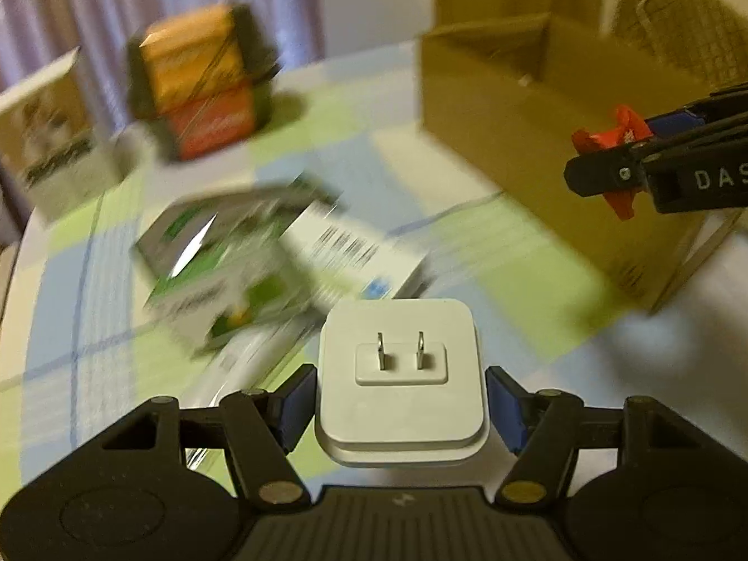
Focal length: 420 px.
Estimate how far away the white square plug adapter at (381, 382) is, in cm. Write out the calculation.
Real size ~ 5.5 cm
Edge pixels: (319, 384), (483, 380)
Size in the image = sqrt((483 - 319)**2 + (384 - 380)**2) = 164 px
Distance from the camera = focal length * real size / size in the image = 420 * 5.5 / 164 = 14.1 cm
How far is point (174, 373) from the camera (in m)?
0.282
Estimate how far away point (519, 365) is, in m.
0.281
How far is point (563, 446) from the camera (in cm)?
7.4
